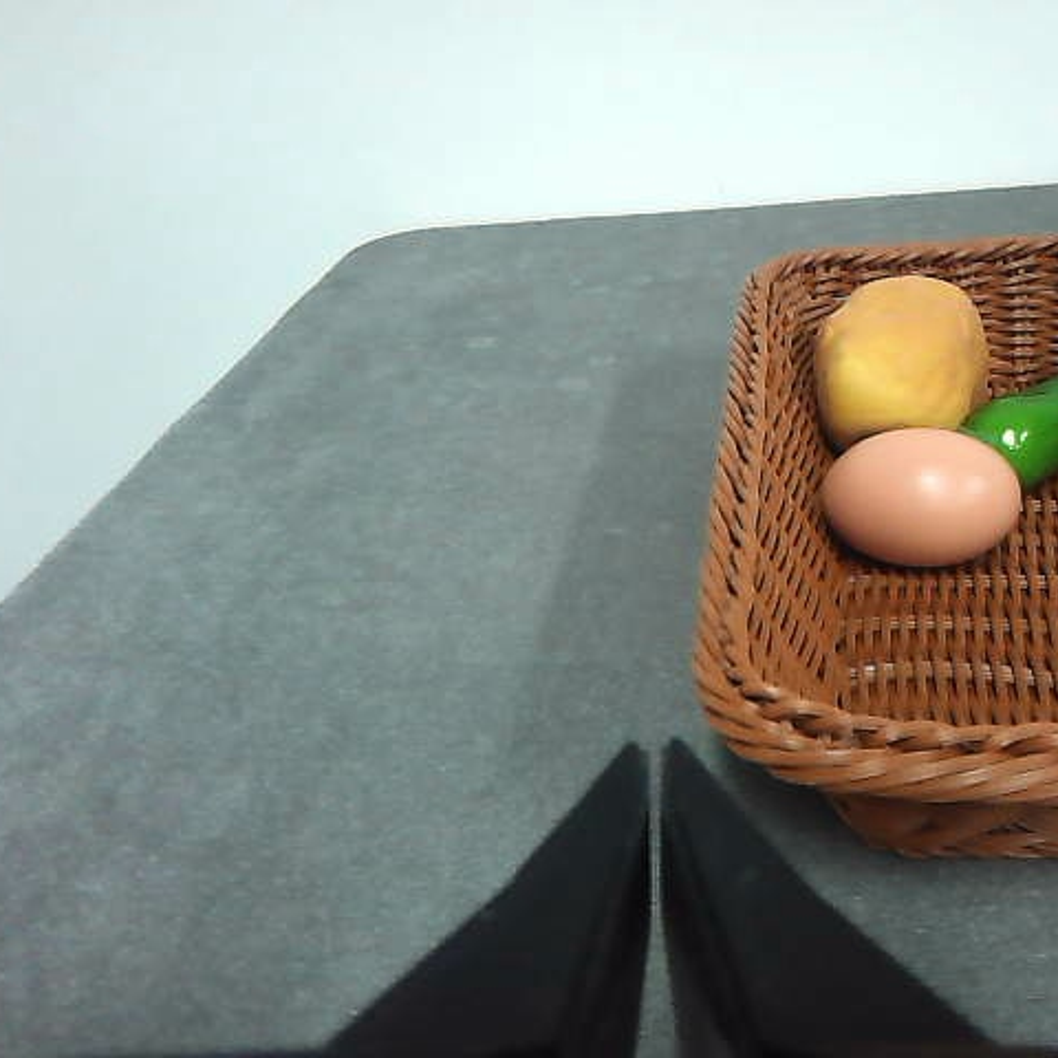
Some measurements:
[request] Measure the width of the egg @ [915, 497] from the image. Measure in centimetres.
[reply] 5.9
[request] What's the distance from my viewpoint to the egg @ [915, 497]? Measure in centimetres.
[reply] 29.8
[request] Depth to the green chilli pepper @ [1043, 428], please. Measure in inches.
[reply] 13.2
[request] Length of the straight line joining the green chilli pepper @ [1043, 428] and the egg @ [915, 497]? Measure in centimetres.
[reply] 6.8
